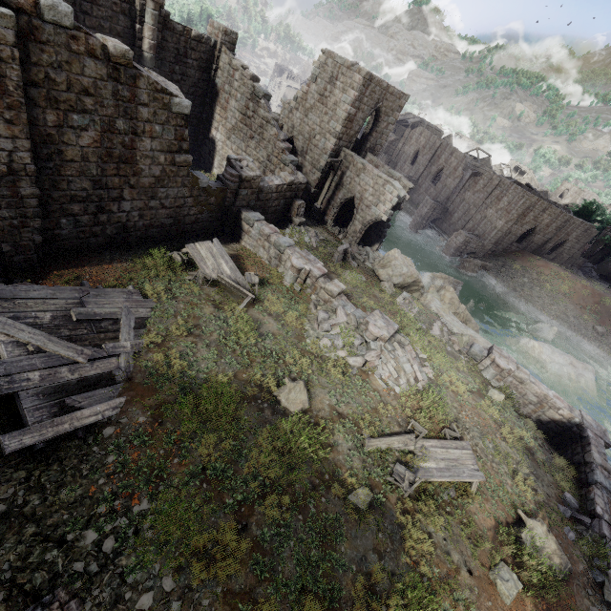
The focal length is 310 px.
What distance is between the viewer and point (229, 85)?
1970 centimetres

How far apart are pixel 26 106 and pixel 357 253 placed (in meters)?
18.2

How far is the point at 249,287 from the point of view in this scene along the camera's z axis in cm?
1349

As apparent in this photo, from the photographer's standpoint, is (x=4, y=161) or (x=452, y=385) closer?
(x=4, y=161)

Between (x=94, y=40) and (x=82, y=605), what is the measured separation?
12.3 metres

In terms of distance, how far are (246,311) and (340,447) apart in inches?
242

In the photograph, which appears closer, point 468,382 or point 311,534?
point 311,534

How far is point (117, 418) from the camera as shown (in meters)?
7.52

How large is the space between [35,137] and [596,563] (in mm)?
20171

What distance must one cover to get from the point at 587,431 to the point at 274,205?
19.3 meters

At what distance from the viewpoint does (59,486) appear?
6152 millimetres

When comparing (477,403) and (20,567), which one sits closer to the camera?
(20,567)

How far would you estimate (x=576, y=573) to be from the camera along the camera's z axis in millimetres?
8695

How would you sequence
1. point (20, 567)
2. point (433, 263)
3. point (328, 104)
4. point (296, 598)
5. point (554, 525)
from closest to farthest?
point (20, 567), point (296, 598), point (554, 525), point (328, 104), point (433, 263)

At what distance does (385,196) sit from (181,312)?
52.3 feet

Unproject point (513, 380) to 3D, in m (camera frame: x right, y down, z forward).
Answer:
(10.46, 3.77, 15.38)

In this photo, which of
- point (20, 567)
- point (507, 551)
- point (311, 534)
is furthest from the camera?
point (507, 551)

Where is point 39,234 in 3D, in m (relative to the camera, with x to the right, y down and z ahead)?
(-8.46, -2.26, 9.72)

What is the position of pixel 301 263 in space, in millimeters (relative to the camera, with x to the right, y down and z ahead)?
(-200, -1929, 14188)

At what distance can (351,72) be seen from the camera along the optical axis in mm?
19531

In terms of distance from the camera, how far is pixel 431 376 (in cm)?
1328

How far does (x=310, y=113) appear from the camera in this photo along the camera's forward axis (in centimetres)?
2231

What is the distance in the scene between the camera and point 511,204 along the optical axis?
37375 mm
